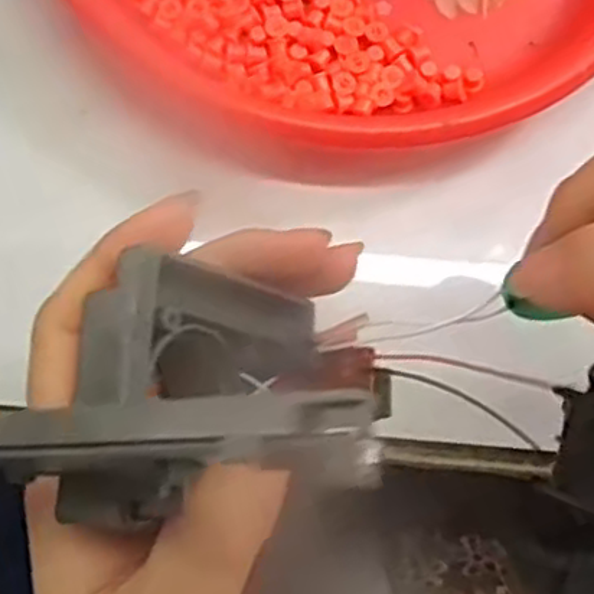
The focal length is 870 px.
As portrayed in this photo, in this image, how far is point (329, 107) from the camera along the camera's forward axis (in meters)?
0.322

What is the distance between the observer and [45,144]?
12.72 inches

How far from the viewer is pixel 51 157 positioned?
12.70 inches

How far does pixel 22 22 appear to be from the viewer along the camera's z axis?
0.331 metres

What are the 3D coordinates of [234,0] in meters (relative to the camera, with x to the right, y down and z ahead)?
(-0.025, -0.115, 0.325)

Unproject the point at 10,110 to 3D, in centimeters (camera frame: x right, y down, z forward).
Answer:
(-10.9, -7.2, 32.6)

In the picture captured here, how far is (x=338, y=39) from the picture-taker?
328mm

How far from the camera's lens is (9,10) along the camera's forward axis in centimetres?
33.1

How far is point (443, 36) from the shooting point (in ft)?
1.105

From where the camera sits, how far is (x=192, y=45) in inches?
12.77

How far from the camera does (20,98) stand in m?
0.326

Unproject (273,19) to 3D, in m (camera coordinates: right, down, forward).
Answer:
(-0.009, -0.107, 0.325)
